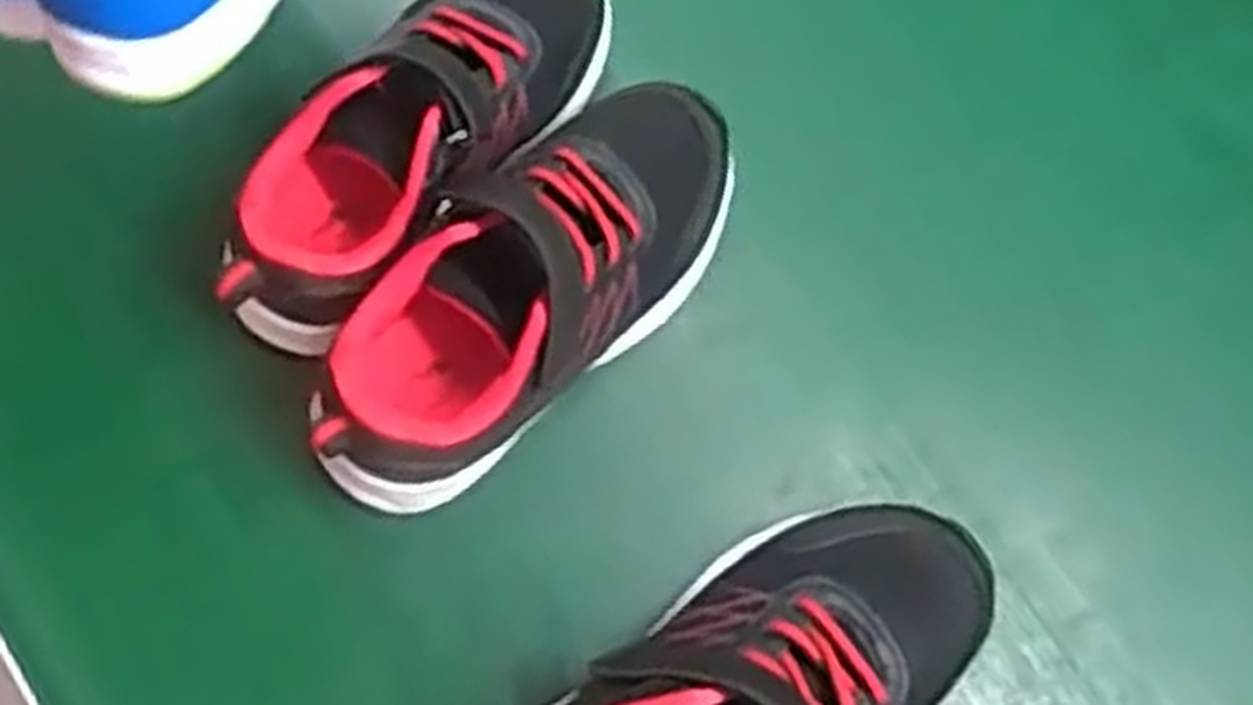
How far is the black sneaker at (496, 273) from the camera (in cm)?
50.9
